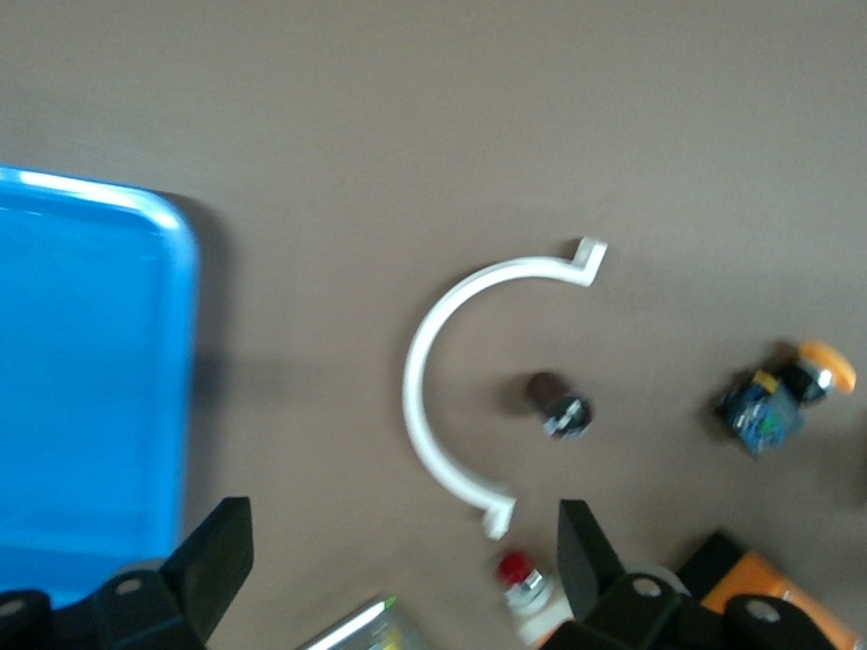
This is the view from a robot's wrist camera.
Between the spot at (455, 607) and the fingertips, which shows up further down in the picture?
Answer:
the spot at (455, 607)
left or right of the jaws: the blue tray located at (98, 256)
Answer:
left
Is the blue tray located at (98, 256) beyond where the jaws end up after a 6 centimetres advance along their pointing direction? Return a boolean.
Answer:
true
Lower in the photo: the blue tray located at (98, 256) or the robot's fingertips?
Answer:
the robot's fingertips
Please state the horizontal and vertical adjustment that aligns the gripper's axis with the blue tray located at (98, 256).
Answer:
left by 19.1 centimetres and up by 9.3 centimetres
